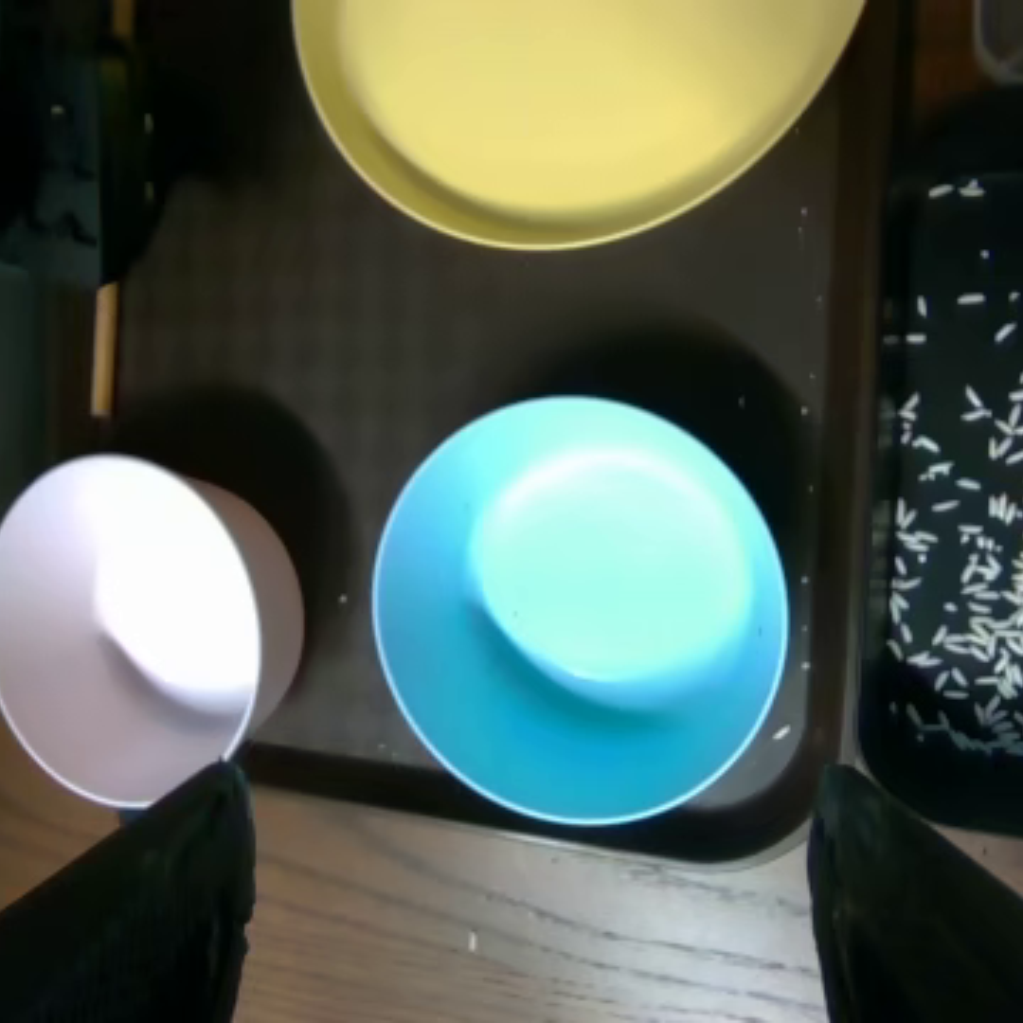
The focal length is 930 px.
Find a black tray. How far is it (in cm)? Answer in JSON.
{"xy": [336, 331], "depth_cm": 32.8}
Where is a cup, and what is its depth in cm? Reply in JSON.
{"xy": [140, 595], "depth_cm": 36.1}
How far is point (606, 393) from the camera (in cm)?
29.8
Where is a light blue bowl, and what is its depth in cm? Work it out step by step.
Pixel: (581, 586)
Endpoints: (579, 399), (579, 822)
Span in the image = 822 - 399 = 423 px
True span ≈ 12.3 cm
Depth = focal length * true span / span in the image = 930 * 12.3 / 423 = 27.0 cm
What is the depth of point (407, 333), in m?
0.319
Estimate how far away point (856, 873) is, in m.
0.087
